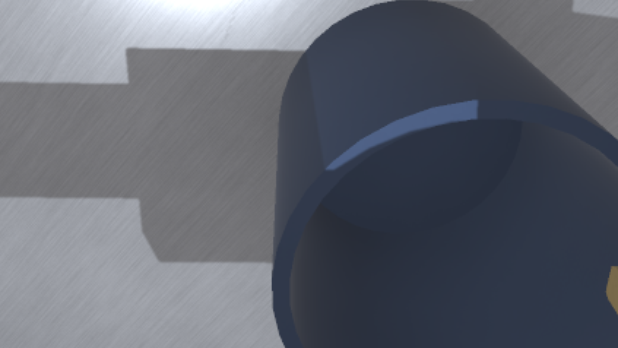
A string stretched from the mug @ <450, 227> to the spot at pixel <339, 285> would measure 47 mm.
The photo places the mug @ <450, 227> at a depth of 194 mm.
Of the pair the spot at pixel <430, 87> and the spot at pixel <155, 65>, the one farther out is the spot at pixel <155, 65>.
